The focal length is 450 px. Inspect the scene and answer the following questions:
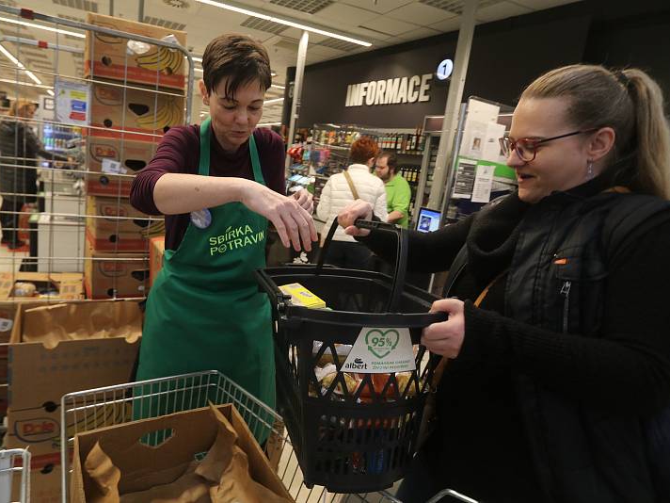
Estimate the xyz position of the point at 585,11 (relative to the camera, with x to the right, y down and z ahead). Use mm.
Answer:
(3129, -2992, 5742)

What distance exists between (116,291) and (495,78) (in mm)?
6325

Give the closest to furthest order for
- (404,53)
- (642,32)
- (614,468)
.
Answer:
(614,468) < (642,32) < (404,53)

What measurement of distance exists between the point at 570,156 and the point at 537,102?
143 mm

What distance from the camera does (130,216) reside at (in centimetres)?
252

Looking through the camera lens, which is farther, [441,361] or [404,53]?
[404,53]

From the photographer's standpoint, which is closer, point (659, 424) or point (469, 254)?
point (659, 424)

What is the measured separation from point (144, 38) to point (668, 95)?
521cm

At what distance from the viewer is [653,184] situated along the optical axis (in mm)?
981

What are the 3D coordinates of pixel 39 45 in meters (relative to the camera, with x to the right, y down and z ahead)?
(-1.43, -0.99, 2.14)

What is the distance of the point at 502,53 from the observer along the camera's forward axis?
6.75 meters

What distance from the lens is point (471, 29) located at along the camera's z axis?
17.5 feet

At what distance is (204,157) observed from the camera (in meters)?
1.42

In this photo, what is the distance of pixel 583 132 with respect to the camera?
0.99 metres

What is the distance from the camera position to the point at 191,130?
144 centimetres

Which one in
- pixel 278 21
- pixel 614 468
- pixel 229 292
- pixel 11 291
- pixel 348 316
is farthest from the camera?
pixel 278 21

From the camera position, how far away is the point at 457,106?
5398 mm

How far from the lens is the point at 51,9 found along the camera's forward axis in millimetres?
8641

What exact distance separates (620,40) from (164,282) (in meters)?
6.15

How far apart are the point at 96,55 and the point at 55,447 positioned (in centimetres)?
189

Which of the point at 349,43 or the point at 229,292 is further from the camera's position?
the point at 349,43

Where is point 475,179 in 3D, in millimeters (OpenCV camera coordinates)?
(1359, -696, 4418)

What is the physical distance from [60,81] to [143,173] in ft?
4.53
